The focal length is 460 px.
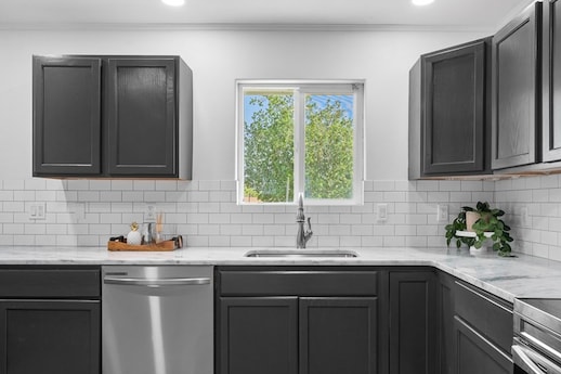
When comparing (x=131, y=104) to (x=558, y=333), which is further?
(x=131, y=104)

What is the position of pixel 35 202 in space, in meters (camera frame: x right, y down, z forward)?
(-1.73, 0.11, 3.33)

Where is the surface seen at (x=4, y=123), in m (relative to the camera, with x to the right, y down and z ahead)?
(-1.95, -0.45, 3.36)

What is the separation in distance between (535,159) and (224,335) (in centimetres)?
183

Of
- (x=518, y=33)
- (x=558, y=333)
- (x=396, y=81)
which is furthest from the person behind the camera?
(x=396, y=81)

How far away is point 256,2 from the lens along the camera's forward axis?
2936 millimetres

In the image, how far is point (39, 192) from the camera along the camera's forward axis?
3.33m

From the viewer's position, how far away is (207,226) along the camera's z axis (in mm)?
3272

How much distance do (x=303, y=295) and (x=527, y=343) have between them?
131 centimetres

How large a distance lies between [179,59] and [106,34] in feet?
2.56

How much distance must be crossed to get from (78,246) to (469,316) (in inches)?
104

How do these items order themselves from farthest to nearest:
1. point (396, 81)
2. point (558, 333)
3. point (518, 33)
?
point (396, 81), point (518, 33), point (558, 333)

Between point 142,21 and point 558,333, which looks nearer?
point 558,333

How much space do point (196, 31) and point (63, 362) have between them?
2.29m

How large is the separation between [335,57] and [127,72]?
1.41m

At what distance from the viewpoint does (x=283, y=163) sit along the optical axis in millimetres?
3404

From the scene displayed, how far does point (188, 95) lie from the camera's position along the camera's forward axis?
3202 mm

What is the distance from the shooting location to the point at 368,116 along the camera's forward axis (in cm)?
326

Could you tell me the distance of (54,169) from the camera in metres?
2.95

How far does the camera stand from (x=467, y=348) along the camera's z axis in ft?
6.73

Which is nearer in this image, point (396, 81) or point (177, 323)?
point (177, 323)

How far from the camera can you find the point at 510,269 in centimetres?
218

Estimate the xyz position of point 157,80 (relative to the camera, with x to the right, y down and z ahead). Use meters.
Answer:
(-0.77, -0.66, 2.93)
